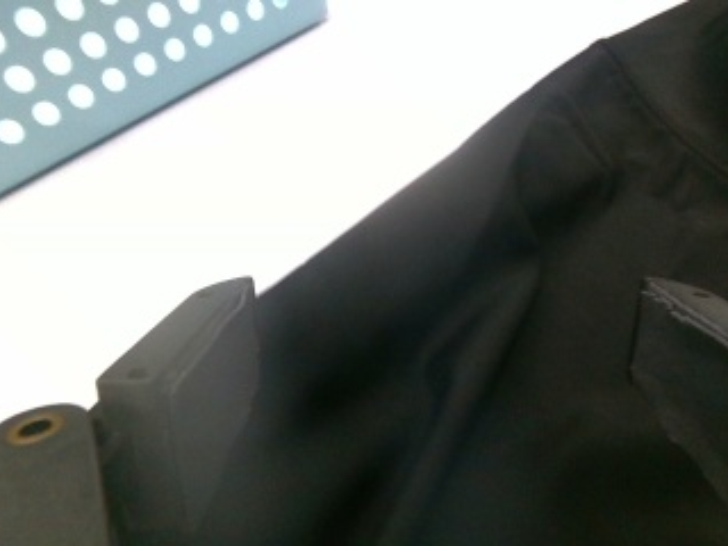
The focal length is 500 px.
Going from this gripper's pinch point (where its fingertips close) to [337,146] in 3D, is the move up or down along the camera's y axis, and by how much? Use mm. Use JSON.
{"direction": "up", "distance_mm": 60}

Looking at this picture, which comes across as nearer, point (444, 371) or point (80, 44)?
point (444, 371)

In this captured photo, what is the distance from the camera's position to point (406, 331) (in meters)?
0.138

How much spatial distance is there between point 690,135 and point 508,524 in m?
0.162

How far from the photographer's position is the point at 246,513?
4.03 inches

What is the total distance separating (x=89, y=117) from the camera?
0.732ft

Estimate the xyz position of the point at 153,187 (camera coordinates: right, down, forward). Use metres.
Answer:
(-0.087, -0.035, 0.212)

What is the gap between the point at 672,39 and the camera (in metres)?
0.209

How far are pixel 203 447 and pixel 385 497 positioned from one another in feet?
0.151

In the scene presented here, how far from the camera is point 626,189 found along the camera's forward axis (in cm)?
17.2

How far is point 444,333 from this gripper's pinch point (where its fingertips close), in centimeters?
2.9

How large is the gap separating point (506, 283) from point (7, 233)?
0.639 feet

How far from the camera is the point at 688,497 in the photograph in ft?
0.310

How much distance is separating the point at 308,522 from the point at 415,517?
2.1cm

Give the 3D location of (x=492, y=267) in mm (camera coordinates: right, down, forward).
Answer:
(40, -2, 151)

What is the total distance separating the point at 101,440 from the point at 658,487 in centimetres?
10.1

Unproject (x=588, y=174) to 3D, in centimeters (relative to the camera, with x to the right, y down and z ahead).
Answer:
(8.2, -3.6, 17.4)

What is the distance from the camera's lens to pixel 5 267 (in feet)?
0.643

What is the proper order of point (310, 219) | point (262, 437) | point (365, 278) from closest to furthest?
point (262, 437), point (365, 278), point (310, 219)

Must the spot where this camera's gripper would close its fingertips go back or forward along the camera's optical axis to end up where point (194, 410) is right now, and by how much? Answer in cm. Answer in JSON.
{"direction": "back", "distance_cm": 4.2}

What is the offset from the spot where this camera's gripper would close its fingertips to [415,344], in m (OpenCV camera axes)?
(-0.003, 0.013, 0.025)

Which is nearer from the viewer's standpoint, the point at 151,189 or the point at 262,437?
the point at 262,437

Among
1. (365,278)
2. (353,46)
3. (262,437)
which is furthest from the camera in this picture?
(353,46)

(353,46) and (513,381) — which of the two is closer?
(513,381)

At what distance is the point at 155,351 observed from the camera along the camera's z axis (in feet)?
0.232

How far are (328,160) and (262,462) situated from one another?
131 mm

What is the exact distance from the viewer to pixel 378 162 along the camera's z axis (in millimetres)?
202
